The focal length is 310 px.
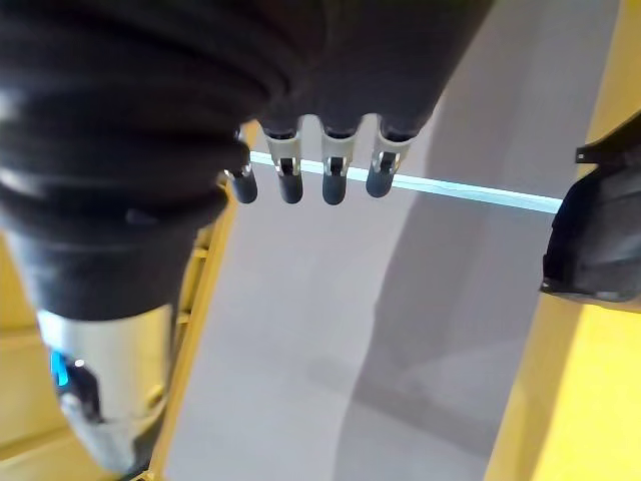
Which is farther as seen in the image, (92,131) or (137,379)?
(137,379)

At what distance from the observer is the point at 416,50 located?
0.249ft

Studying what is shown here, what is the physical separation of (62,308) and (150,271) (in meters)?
0.016

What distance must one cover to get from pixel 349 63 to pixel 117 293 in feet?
0.246

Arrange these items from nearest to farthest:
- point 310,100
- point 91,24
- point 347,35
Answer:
point 91,24 < point 347,35 < point 310,100

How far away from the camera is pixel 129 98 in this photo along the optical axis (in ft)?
0.162

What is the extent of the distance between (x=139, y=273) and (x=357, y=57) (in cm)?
7.1

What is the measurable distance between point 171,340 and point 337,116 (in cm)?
8.4

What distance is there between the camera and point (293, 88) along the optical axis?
0.272 feet

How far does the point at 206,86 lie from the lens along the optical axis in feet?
0.187

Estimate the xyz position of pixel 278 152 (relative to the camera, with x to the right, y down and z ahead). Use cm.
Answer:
(-1.3, -5.4, 16.3)

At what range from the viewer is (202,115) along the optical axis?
6.0cm

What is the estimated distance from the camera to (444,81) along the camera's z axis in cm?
9.1

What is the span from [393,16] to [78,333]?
0.303ft

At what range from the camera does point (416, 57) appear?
0.078m

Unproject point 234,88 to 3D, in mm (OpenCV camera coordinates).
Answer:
(-14, -33, 63)

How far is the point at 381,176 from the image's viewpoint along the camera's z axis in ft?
0.593

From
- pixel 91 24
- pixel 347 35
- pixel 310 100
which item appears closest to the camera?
pixel 91 24

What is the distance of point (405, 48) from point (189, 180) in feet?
0.195

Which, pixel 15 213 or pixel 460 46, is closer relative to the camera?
pixel 15 213

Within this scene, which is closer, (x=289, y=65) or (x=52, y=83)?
(x=52, y=83)

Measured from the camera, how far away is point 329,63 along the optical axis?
7.8cm

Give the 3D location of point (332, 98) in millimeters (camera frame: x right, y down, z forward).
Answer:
(8, -46, 93)
